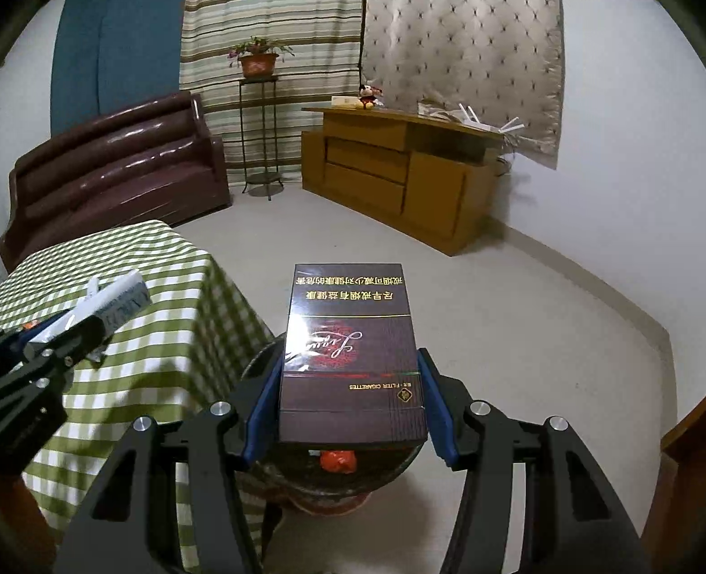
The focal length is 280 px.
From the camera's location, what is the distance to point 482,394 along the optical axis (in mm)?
740

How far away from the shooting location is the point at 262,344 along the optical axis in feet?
1.243

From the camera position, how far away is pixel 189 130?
161.8 cm

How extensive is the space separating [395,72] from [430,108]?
416 millimetres

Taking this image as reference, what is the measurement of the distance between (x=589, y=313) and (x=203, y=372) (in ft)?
5.116

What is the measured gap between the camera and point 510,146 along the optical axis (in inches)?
46.72

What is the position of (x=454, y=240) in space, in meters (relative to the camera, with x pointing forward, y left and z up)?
(1.264, -0.483, 0.223)

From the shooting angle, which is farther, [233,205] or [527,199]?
[233,205]

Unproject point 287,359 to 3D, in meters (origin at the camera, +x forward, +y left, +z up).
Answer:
(0.099, 0.024, -0.027)

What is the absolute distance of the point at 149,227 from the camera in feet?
1.211

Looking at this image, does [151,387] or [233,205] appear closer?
[151,387]

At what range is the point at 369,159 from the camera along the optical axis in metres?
1.396

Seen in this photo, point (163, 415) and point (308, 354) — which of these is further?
point (163, 415)

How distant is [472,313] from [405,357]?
3.368 feet

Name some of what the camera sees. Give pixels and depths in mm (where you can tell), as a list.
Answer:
- orange scrap (337,462)
- packet (113,302): 105 mm
- dark cigarette box (350,356): 101 mm
- bin (388,473): 207 mm

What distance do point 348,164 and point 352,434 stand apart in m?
1.638

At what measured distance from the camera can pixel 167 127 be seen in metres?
1.487

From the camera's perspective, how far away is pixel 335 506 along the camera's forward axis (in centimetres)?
33.9
